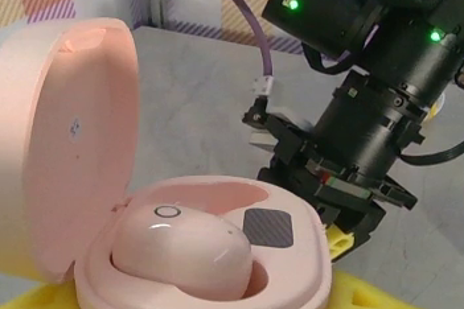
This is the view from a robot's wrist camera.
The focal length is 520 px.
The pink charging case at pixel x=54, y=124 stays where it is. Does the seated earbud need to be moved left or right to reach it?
Left.
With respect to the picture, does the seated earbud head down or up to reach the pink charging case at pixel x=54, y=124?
Up.
